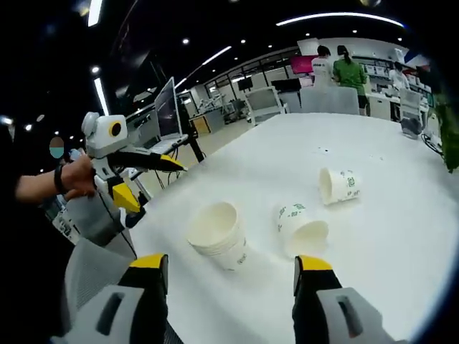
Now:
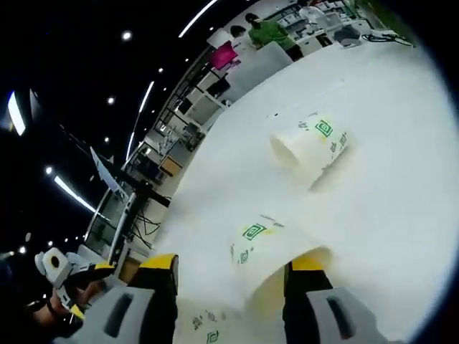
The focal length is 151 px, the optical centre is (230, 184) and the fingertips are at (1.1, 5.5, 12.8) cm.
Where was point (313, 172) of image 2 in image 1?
[334, 198]
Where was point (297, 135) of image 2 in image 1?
[337, 176]
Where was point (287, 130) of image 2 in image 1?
[334, 170]
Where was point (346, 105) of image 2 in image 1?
[371, 177]
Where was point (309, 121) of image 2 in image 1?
[346, 173]
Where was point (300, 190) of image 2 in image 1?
[318, 202]
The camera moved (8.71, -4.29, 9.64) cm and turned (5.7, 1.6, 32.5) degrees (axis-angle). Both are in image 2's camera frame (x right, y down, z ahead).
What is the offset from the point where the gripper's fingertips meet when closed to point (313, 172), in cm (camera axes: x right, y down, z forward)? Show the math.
Match in image 1: (334, 198)
Lens distortion: too large to triangulate
Estimated depth ≈ 13.4 cm
Right of the camera ≈ 8.3 cm
Down from the camera ≈ -1.2 cm
From the fingertips = (right, down, depth) - fingertips = (8.3, -1.2, 13.4) - (1.1, 5.5, 12.8) = (7.2, -6.7, 0.6) cm
Is that point where the fingertips would close? no
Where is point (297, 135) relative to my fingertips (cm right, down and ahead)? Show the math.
Match in image 1: (337, 176)
Lens distortion: too large to triangulate
Estimated depth ≈ 13.4 cm
Right of the camera ≈ 6.6 cm
Down from the camera ≈ -4.9 cm
From the fingertips = (right, down, depth) - fingertips = (6.6, -4.9, 13.4) - (1.1, 5.5, 12.8) = (5.5, -10.4, 0.6) cm
Is that point where the fingertips would close? no
